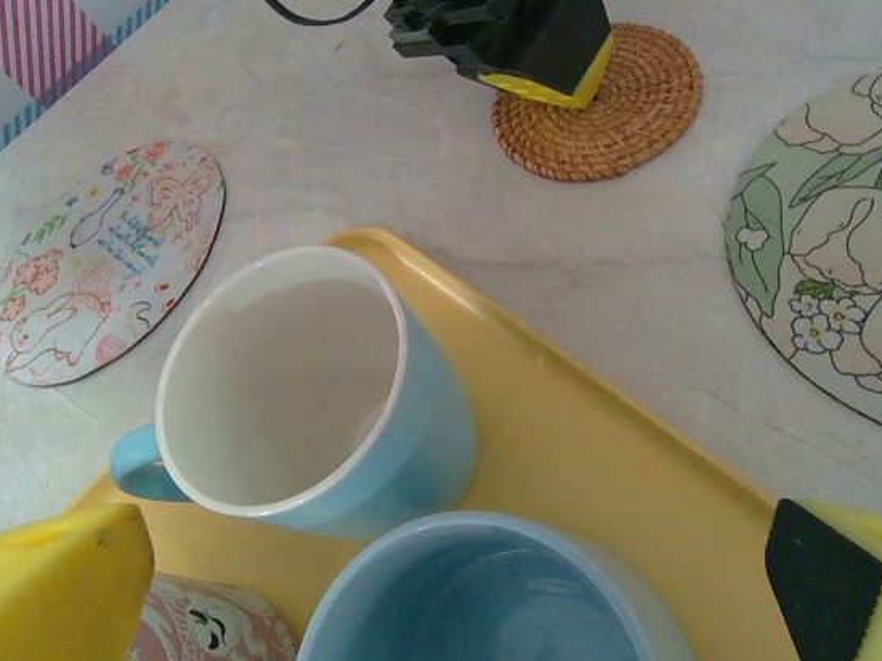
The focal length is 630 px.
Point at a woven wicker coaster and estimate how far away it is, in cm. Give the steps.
Pixel: (626, 111)
Endpoints: (514, 161), (694, 57)
Apparent size = sqrt((694 - 514)^2 + (161 - 57)^2) = 208 px
Actual size: about 10.5 cm
Depth = focal length * actual size / apparent size = 630 * 10.5 / 208 = 31.8 cm
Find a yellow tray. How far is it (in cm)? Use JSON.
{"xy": [616, 440], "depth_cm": 24.0}
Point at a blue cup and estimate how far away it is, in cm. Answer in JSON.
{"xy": [491, 608], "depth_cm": 22.3}
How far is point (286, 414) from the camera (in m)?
0.24
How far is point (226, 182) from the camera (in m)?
0.40
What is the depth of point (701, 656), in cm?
20.0
